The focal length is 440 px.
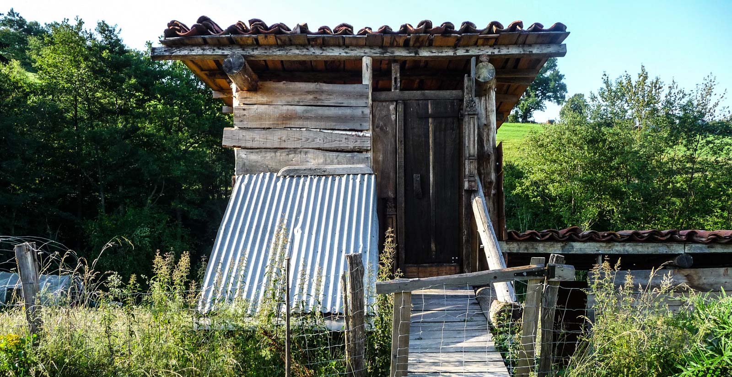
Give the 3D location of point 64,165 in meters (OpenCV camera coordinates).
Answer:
(-13.91, -1.08, 20.19)

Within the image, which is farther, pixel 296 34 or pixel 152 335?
pixel 296 34

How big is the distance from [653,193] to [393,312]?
21368 mm

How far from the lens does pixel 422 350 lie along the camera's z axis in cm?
377

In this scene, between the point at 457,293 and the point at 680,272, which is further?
the point at 680,272

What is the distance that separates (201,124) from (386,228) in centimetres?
2052

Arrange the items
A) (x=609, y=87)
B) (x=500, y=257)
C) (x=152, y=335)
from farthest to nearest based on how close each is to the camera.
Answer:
1. (x=609, y=87)
2. (x=500, y=257)
3. (x=152, y=335)

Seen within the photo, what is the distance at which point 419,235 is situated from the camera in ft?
19.6

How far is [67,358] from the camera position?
3373 mm

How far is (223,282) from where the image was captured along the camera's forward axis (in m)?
4.17

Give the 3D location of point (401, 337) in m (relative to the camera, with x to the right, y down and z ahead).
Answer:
(0.26, 1.09, 3.22)

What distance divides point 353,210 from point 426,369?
6.49 feet

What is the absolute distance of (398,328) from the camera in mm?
3225

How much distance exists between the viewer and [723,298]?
4301mm

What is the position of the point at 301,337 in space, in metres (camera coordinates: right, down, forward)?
(-0.52, 1.21, 3.56)

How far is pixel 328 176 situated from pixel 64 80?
20.7 metres

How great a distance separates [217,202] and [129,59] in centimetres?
836

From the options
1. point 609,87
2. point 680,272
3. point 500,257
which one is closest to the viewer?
point 500,257

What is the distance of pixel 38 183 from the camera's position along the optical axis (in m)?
19.0

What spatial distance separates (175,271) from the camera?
3615 millimetres

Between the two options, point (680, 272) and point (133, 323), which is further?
point (680, 272)

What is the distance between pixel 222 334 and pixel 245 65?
312 centimetres

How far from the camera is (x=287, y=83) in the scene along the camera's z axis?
574 cm
